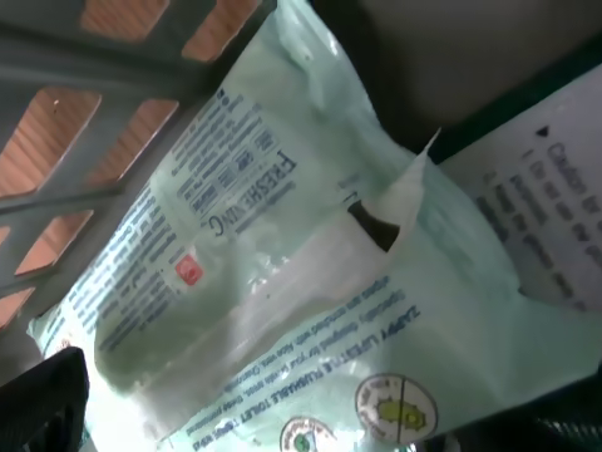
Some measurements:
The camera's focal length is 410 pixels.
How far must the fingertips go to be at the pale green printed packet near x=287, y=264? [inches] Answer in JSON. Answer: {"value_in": 1.4}
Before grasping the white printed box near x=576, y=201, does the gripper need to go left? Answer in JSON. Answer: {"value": false}
